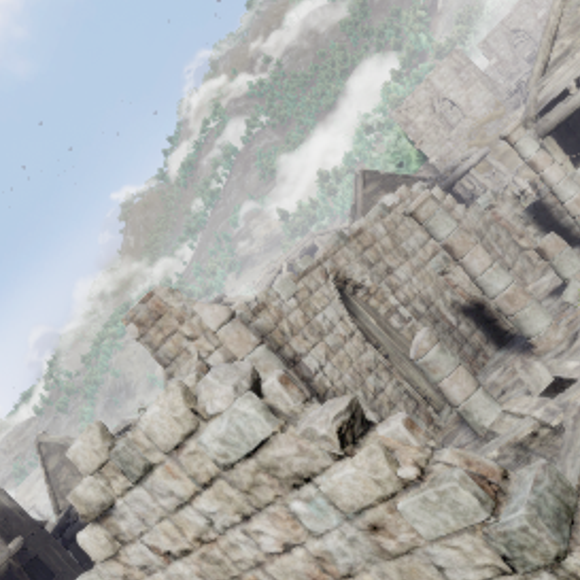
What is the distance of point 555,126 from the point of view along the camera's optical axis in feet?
81.7

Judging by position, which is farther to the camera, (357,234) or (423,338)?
(357,234)

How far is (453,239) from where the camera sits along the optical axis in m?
14.6

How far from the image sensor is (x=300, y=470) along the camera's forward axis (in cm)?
501

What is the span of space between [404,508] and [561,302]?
14345 millimetres

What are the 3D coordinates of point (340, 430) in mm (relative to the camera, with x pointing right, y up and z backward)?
(353, -1015, -4842)

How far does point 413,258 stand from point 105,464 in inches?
544

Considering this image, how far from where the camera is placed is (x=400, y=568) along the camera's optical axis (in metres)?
4.91

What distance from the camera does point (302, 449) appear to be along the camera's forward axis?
4.92 metres

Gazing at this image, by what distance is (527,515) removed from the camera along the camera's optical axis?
427 centimetres

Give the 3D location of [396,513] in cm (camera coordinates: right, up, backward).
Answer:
(74, -158, -475)

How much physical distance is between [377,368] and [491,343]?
4.79 metres

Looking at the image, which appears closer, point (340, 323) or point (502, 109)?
point (340, 323)

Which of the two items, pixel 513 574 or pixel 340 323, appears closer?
pixel 513 574

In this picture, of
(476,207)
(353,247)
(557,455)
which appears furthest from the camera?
(476,207)

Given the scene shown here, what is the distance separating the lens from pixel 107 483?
6166mm

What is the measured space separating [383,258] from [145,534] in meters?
12.6

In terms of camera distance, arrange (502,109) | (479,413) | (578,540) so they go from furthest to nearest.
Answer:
(502,109), (479,413), (578,540)

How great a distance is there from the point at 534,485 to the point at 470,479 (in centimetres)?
42

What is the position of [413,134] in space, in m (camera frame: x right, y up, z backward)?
(9.01, 11.22, -59.20)

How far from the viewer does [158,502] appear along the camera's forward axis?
19.4 ft

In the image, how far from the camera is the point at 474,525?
450 cm

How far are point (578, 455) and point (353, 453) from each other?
4.32 metres
